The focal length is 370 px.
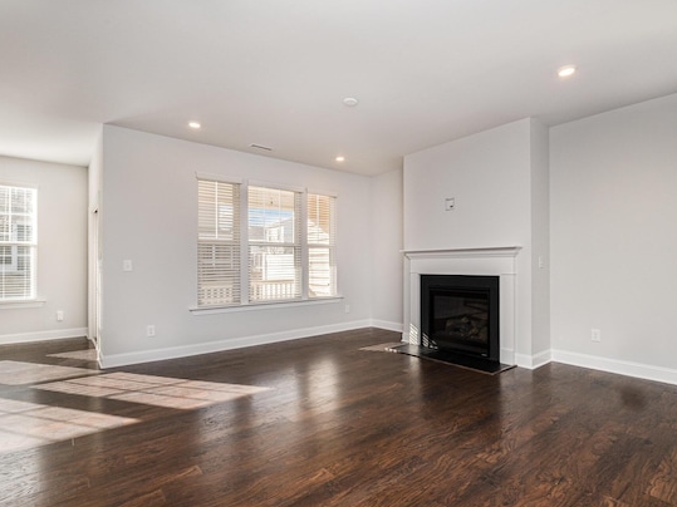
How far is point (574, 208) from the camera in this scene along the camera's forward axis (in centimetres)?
398

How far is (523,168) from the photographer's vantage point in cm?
393

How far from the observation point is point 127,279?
14.0 feet

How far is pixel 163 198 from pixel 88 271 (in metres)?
2.49

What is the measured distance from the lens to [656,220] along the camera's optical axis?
135 inches

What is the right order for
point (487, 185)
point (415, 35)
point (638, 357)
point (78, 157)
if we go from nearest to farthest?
point (415, 35) < point (638, 357) < point (487, 185) < point (78, 157)

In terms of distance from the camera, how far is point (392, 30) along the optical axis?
2.44m

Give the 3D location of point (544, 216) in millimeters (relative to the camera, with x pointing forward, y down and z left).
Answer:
(4087, -409, -2292)

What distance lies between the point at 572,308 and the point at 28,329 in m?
7.22

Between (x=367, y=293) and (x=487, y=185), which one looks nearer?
(x=487, y=185)

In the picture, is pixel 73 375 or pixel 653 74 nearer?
pixel 653 74

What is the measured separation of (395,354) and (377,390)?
1.33m

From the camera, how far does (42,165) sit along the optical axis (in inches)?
224

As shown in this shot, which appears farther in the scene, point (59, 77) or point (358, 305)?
point (358, 305)

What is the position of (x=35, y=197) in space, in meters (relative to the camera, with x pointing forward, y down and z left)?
(5.63, -0.82, 4.44)

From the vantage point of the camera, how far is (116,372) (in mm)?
3939

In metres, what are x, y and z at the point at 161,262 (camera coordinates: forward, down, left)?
(4.49, 0.11, 2.09)

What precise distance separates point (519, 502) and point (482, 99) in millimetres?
3174

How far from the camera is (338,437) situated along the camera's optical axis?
238 centimetres

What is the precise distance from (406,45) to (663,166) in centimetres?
274

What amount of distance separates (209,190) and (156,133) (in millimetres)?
863

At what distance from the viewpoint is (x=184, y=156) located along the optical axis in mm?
4684

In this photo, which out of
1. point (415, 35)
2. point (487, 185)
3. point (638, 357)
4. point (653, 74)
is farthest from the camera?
point (487, 185)
